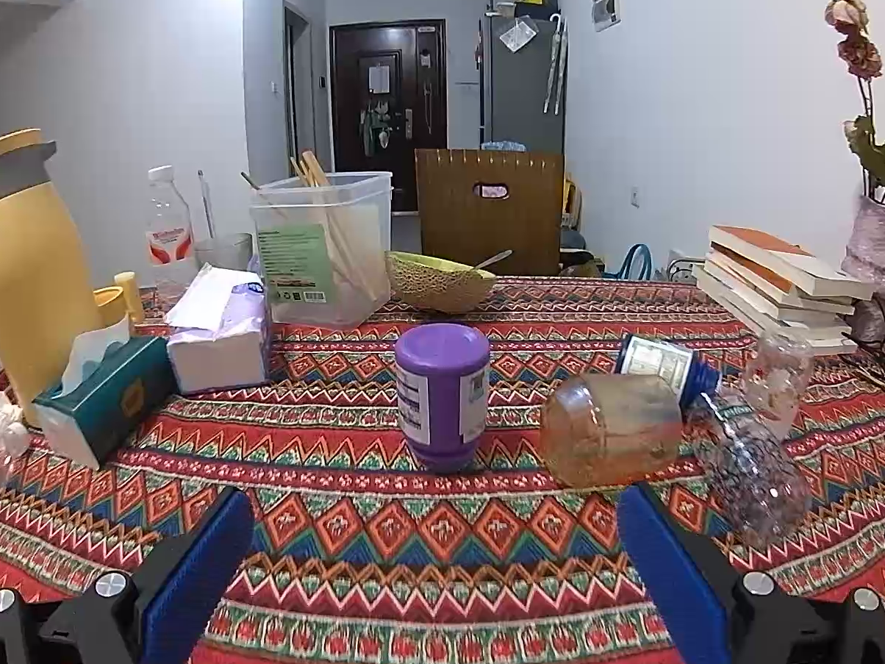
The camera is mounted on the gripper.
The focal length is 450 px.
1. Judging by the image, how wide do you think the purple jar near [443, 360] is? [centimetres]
Around 5.9 centimetres, I'd say.
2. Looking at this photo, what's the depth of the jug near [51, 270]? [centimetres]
About 32.1 centimetres.
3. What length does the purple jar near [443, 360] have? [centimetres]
It's 10.6 centimetres long.
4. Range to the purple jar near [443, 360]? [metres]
It's roughly 0.277 metres from the lens.
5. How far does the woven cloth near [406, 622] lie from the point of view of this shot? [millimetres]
221 millimetres from the camera.
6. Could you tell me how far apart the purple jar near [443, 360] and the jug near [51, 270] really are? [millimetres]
Roughly 394 millimetres in a straight line.
